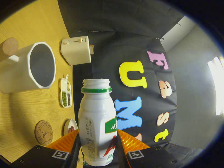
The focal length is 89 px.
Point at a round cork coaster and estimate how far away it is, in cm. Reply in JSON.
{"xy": [43, 132], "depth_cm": 22.5}
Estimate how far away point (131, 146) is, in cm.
8.4
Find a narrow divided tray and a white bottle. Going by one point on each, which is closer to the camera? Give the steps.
Narrow divided tray: pixel (65, 93), depth ≈ 47.2 cm
White bottle: pixel (97, 121), depth ≈ 9.4 cm
Depths: 9.4 < 47.2
Answer: white bottle
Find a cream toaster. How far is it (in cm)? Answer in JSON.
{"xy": [75, 50], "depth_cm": 43.1}
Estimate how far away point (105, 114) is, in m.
0.10
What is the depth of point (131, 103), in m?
0.83
